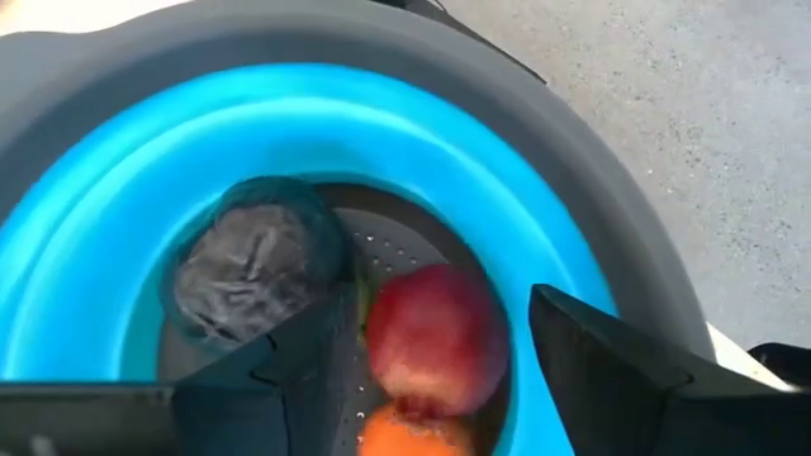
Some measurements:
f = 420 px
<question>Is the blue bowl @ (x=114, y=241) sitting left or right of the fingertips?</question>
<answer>left</answer>
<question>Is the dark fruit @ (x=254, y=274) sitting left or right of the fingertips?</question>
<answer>left</answer>
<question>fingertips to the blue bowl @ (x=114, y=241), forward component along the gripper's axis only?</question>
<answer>about 2.7cm</answer>
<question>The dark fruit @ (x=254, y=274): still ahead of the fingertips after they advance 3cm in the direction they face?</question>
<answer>no</answer>
